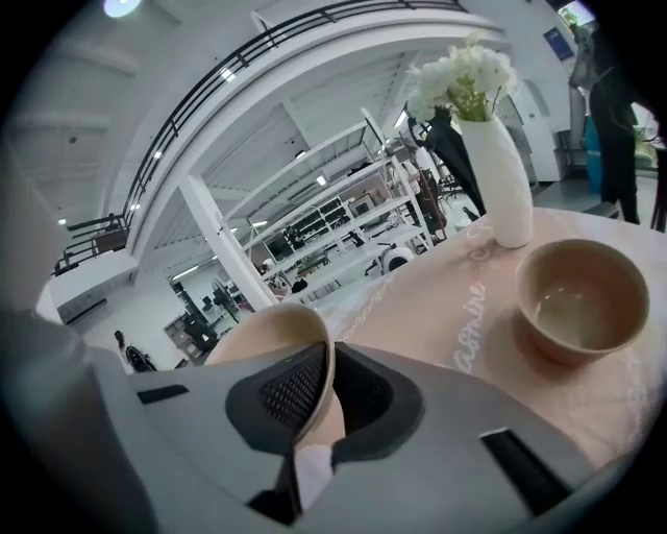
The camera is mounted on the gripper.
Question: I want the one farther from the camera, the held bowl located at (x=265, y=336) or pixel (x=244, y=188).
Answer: Pixel (x=244, y=188).

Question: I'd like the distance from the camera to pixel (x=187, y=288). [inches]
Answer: Roughly 150.0in.

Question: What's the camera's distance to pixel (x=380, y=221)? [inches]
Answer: Roughly 85.4in.

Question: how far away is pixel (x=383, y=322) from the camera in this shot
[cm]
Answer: Roughly 21.3cm.

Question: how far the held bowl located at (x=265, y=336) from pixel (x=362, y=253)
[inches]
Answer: Roughly 69.6in.

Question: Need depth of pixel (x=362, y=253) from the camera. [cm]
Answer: Roughly 183.5cm.

